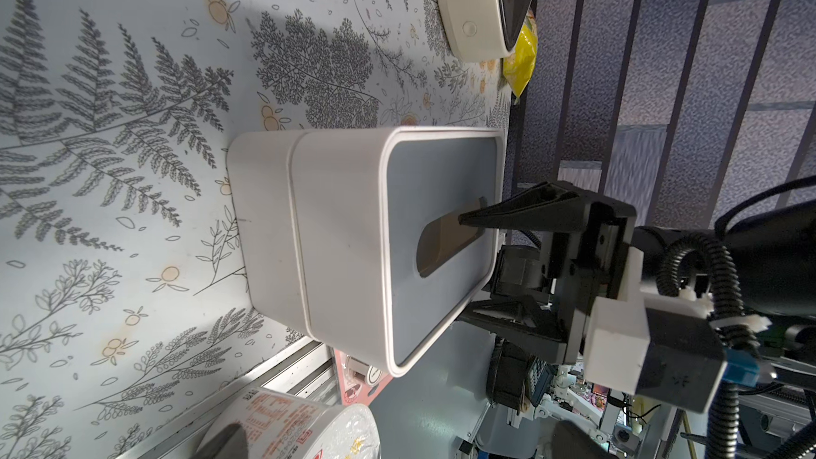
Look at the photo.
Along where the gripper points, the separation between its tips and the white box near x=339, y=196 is 80 millimetres.
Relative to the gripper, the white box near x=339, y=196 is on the left.
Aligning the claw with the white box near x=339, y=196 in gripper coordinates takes 26 millimetres left and 46 millimetres up.
